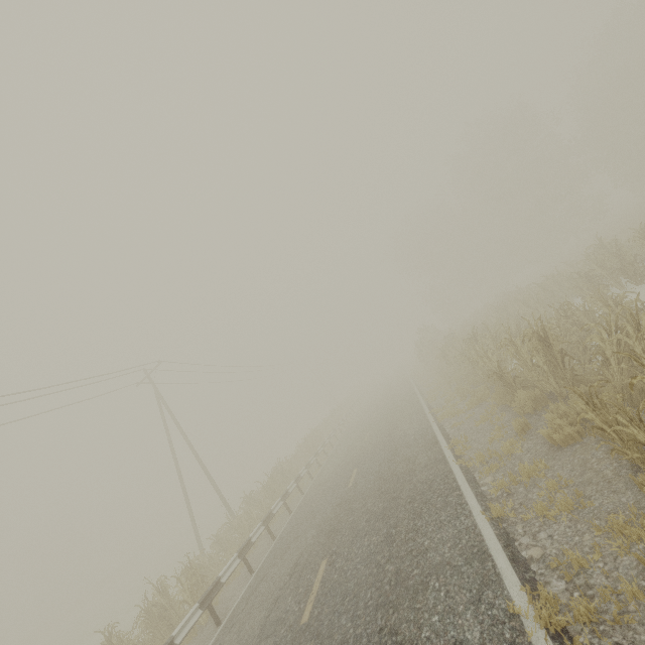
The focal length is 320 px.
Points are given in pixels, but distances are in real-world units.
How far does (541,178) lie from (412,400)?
30788 millimetres

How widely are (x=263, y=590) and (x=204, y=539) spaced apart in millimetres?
30595

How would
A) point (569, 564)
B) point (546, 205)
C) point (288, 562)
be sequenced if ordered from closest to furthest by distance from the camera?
point (569, 564) < point (288, 562) < point (546, 205)

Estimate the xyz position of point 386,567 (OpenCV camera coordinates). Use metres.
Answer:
(1.12, 4.28, 5.63)

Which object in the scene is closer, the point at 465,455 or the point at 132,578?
the point at 465,455

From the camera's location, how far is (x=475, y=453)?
794cm

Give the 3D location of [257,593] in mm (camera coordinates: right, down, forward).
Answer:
(-1715, 7139, 8508)

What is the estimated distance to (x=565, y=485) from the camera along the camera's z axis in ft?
16.2

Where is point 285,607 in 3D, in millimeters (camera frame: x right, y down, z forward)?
(-763, 5907, 6691)

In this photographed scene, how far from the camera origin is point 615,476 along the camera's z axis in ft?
14.7

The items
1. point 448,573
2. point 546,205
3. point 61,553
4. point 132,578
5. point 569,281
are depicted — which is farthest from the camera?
point 61,553

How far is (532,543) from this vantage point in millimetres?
4363

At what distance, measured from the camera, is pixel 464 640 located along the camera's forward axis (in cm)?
355

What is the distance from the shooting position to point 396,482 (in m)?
8.95

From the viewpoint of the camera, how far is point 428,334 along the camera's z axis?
34.9 metres

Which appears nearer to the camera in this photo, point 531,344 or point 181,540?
point 531,344

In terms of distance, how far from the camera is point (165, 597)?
35.5 feet

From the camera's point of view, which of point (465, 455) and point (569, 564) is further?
point (465, 455)

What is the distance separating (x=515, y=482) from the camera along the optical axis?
5.71 m
